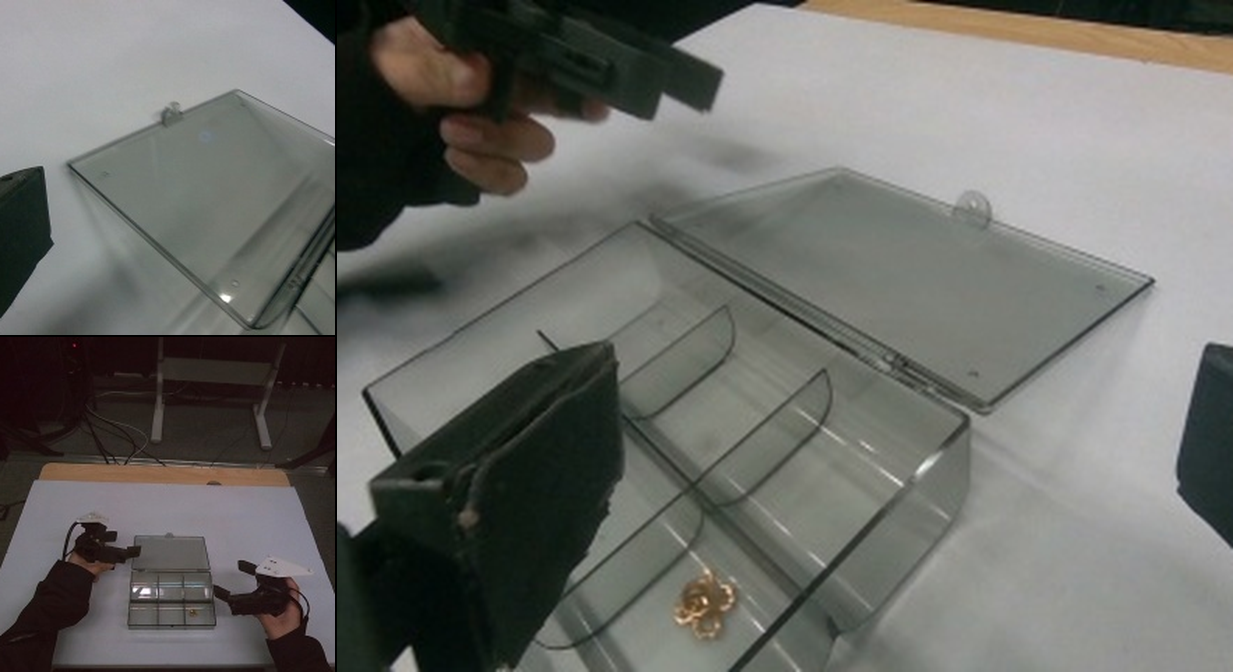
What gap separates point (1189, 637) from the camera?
0.149m

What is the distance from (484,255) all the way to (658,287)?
13.5 centimetres

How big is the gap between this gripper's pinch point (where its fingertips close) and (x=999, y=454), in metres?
0.109

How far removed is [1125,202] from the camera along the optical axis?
27.5cm

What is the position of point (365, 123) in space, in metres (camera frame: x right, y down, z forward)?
(-0.190, -0.097, 0.293)

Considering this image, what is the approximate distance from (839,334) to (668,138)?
29.7 centimetres

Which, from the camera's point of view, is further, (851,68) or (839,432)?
(851,68)

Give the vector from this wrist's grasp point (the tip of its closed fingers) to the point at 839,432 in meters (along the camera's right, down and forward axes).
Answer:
(0.002, 0.029, 0.111)

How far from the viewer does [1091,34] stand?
0.440 metres

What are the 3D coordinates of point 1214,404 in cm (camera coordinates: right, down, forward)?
(5.6, 0.9, 7.5)

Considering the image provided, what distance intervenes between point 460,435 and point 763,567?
14.6 cm

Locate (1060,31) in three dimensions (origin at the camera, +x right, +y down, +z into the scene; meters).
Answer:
(0.215, -0.237, 0.455)

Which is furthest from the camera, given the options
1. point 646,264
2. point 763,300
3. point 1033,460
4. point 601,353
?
point 646,264

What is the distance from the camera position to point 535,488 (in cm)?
6.7

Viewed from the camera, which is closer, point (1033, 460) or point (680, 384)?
point (1033, 460)

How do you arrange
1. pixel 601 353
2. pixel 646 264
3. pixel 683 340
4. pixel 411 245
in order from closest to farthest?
pixel 601 353, pixel 683 340, pixel 646 264, pixel 411 245

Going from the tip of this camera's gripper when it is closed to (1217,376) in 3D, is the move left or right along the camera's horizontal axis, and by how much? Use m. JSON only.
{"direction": "right", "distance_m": 0.038}

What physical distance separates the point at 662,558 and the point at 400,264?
0.297m

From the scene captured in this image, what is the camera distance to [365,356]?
329 mm

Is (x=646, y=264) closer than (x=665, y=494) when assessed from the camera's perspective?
No

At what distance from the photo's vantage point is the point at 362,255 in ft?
1.360

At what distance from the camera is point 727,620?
184 mm

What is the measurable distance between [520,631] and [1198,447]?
85 mm

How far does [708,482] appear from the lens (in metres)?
0.220

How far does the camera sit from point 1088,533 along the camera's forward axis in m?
0.174

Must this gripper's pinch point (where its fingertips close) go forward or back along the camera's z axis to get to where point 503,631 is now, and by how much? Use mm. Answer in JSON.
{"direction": "back", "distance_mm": 49}

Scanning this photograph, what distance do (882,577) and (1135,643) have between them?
0.225ft
